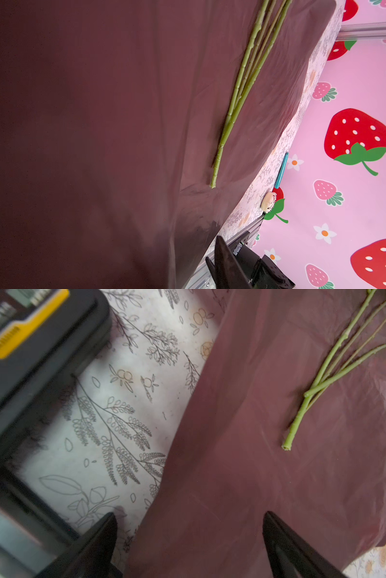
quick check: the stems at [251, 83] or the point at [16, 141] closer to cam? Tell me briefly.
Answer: That would be the point at [16, 141].
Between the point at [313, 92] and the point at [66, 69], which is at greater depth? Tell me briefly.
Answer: That's the point at [313, 92].
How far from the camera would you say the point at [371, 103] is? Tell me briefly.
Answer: About 56.6 cm.
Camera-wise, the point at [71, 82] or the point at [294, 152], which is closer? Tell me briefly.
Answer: The point at [71, 82] is closer to the camera.
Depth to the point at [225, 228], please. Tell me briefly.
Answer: Approximately 34.7 cm.
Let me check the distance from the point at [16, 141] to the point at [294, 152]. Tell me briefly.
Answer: About 78.7 cm apart.
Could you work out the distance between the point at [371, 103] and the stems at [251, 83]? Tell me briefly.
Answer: roughly 65.6 cm
